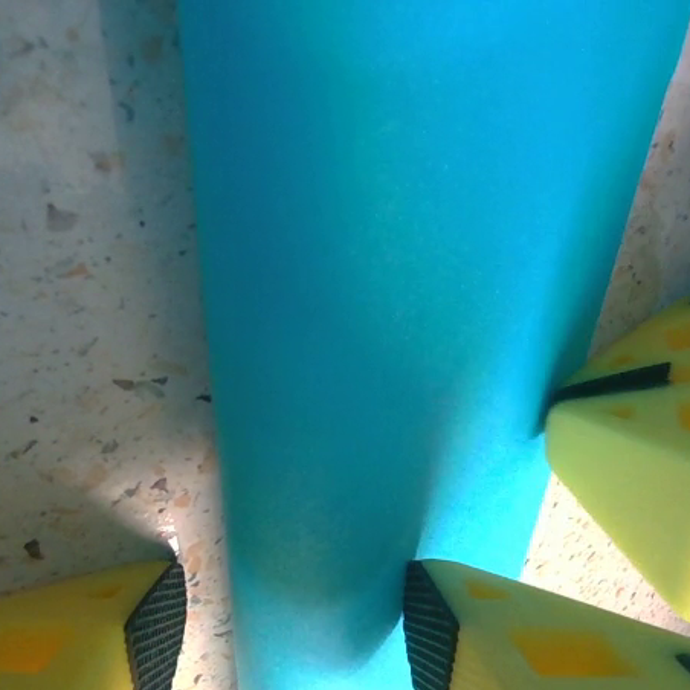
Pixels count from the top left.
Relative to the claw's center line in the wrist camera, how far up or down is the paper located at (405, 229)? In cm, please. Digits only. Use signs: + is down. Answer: -5.3
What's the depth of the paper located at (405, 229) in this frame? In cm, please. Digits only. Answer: 7.8
